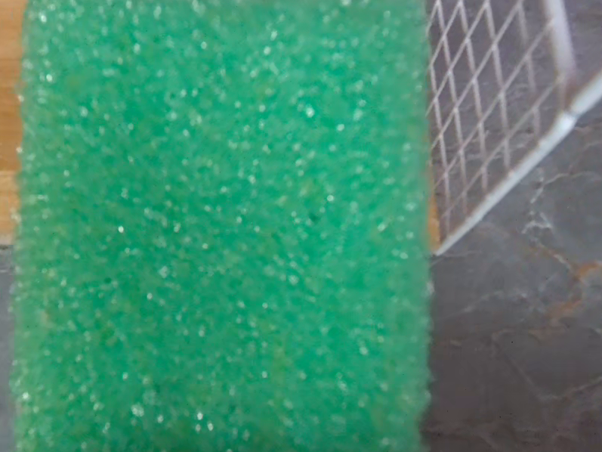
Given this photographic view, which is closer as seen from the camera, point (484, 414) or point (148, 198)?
point (148, 198)

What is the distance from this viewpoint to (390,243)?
8.3 cm

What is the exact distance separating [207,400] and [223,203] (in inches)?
1.14

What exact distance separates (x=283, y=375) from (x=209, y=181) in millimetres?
30

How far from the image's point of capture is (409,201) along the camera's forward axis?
8.4 cm

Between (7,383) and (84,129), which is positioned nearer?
(84,129)

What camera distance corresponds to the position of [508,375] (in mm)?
175

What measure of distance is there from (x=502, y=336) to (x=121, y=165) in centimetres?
14.3

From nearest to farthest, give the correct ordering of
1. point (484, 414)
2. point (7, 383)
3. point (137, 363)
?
point (137, 363) < point (7, 383) < point (484, 414)

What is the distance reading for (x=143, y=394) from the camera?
7.5cm

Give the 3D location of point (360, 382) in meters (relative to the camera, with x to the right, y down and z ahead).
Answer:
(0.008, 0.022, 0.080)

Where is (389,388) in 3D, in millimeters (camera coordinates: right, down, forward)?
(13, 23, 80)

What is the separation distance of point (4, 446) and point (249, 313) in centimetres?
11.7

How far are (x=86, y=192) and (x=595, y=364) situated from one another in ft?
0.552

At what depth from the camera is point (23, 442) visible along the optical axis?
7.2 cm

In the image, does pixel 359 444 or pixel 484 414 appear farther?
pixel 484 414

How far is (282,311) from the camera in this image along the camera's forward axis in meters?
0.079

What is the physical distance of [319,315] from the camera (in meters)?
0.080

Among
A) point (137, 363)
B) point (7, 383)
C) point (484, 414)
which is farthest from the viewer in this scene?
point (484, 414)

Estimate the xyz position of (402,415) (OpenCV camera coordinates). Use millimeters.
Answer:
(14, 27, 80)

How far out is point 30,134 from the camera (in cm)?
7.6

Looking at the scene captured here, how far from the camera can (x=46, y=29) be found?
0.256ft

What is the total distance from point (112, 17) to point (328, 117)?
0.126 feet
